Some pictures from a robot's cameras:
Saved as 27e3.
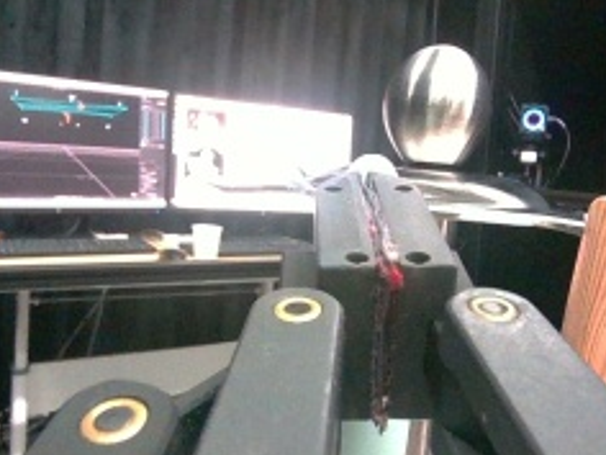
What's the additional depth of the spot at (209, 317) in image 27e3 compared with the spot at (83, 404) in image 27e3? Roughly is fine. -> Something like 2.0 m.
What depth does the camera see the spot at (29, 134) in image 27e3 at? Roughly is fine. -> Roughly 1.4 m from the viewpoint.
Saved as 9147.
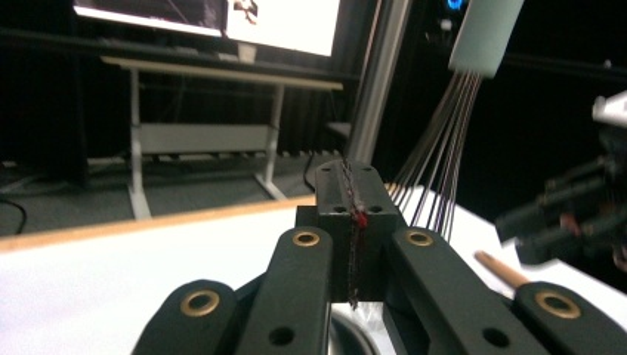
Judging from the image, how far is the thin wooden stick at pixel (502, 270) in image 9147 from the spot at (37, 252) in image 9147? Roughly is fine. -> About 0.6 m, straight-line.
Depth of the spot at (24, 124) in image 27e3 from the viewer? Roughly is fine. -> It's about 1.4 m away.
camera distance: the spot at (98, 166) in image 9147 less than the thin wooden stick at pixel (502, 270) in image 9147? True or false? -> False
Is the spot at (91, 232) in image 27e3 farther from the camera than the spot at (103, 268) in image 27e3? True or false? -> True
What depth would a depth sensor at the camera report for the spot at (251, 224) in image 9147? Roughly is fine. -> Roughly 0.5 m from the viewpoint.
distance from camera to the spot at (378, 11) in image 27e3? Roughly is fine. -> It's about 2.3 m away.
